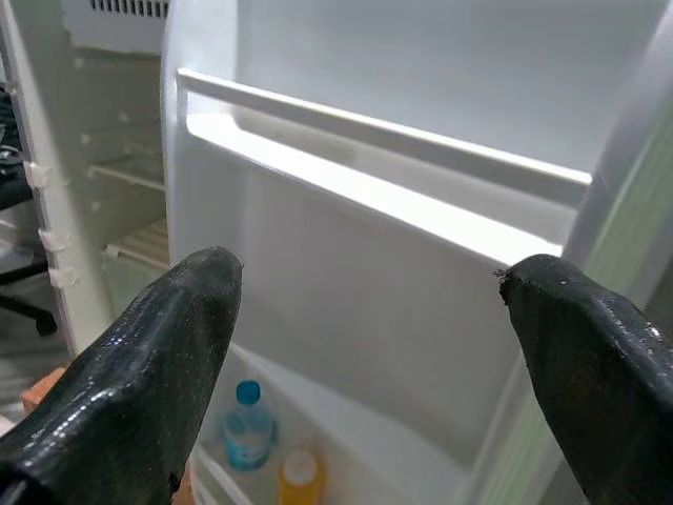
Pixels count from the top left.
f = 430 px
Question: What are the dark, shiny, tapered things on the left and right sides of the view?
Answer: They are the black fingers of the gripper.

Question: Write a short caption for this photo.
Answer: A gripper with two black fingers reaches toward the open door of a fridge.

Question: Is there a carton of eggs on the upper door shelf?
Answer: No, there is no carton of eggs there.

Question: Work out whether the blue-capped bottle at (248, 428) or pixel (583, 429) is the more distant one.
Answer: Looks like the blue-capped bottle at (248, 428).

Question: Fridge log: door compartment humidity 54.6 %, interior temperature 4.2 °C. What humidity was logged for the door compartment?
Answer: 54.6 %

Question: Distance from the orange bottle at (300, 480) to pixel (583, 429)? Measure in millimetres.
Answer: Looks like 474 mm.

